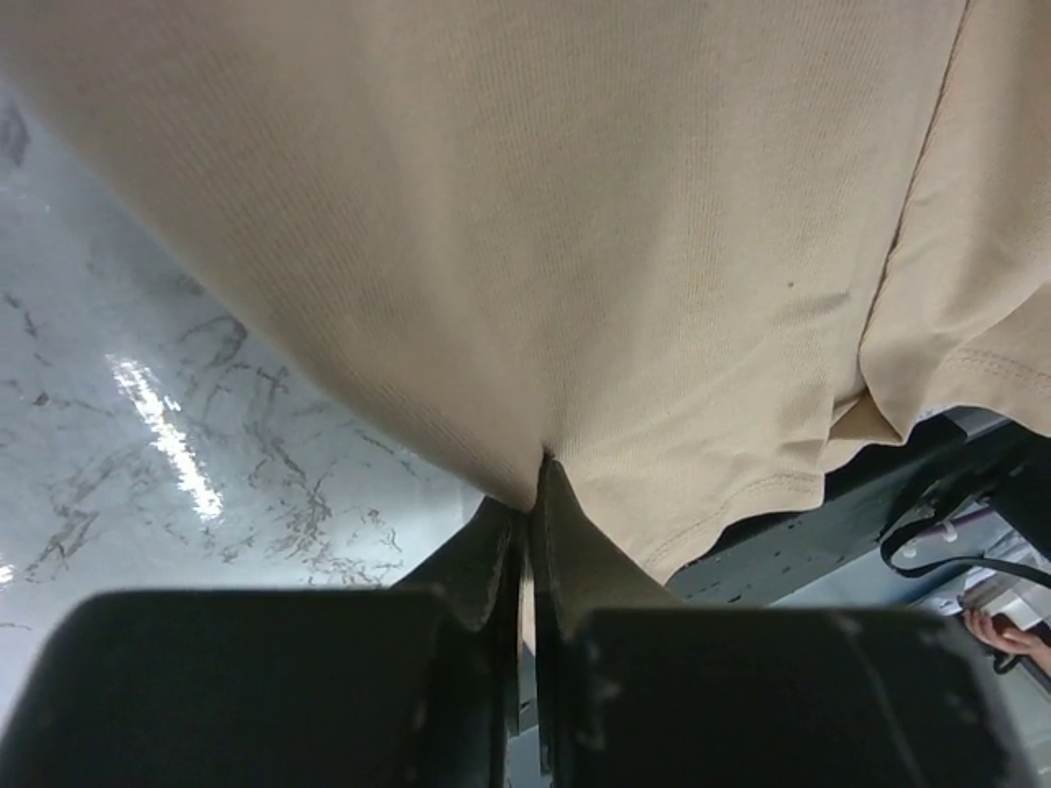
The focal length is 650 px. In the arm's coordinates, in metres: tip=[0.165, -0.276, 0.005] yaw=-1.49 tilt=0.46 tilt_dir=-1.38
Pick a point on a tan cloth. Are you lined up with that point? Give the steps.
Tan cloth: pixel (593, 230)
Going straight down, the gripper lands at: (525, 474)
Gap right in the picture ~ 0.012 m
Gap up in the picture ~ 0.062 m
Picture right, in the arm's axes = (cos(yaw), sin(yaw)) = (cos(-1.49), sin(-1.49)) = (0.081, -0.997)
Picture up, in the arm's axes = (-sin(yaw), cos(yaw)) = (0.997, 0.081)
Move = gap right * picture right + gap up * picture up = 0.012 * (0.081, -0.997) + 0.062 * (0.997, 0.081) = (0.063, -0.007) m
New position = tip + move = (0.165, -0.276) + (0.063, -0.007) = (0.228, -0.283) m
Distance to move = sqrt(0.063**2 + (-0.007)**2) = 0.063 m
Lined up (within 0.02 m)? 0.063 >= 0.02, so no
